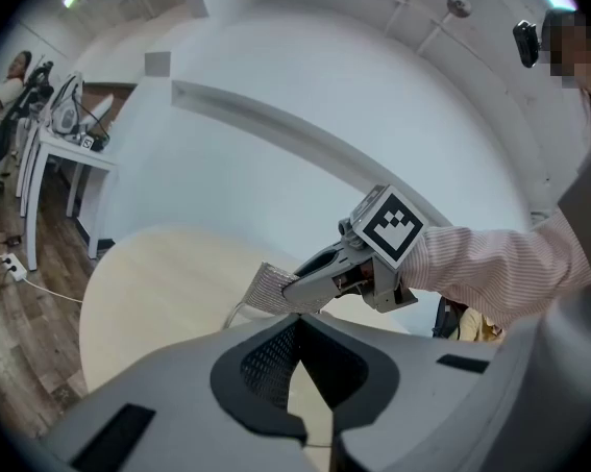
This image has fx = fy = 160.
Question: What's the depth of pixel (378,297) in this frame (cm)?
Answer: 18.1 cm.

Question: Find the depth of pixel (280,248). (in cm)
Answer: 98.6 cm.

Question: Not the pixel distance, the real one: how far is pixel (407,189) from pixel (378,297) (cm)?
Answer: 98.8 cm.

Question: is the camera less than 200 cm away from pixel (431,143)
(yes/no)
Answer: Yes.

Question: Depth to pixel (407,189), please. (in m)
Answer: 0.857 m.

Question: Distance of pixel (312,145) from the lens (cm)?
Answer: 92.7 cm.

